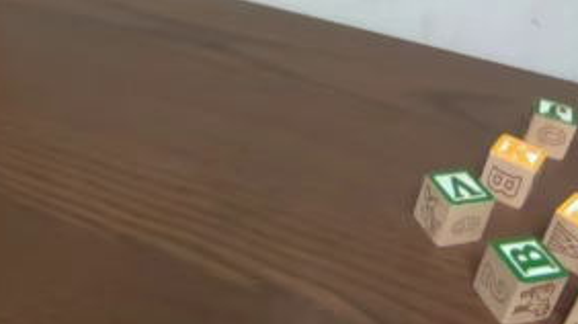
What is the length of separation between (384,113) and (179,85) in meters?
0.154

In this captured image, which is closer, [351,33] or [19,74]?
[19,74]

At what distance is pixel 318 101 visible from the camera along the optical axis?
500 mm

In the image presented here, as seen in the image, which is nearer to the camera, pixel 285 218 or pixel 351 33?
pixel 285 218

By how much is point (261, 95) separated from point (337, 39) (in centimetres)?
13.4

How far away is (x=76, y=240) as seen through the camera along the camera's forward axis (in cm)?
34.5

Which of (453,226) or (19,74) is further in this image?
(19,74)

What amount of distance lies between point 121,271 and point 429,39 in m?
0.392

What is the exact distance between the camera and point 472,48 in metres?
0.609

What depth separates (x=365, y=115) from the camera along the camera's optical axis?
49.3 centimetres

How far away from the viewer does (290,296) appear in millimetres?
336

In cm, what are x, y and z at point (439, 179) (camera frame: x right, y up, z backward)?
(8.6, -1.0, -38.4)

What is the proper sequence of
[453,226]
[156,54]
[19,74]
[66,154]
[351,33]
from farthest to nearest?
[351,33], [156,54], [19,74], [66,154], [453,226]

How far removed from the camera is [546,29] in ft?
1.910

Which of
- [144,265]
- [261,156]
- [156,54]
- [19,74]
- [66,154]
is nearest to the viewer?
[144,265]

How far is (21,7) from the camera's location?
56.4 cm

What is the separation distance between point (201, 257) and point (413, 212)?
0.441 ft

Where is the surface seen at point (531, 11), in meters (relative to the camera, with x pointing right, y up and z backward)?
(0.211, 0.132, -0.577)

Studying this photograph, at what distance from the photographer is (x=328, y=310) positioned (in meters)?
0.332

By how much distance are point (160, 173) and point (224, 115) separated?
81 mm

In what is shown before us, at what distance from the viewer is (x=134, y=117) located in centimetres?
44.6

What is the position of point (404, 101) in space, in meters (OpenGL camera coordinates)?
(0.090, 0.048, -0.520)

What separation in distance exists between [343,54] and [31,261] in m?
0.333
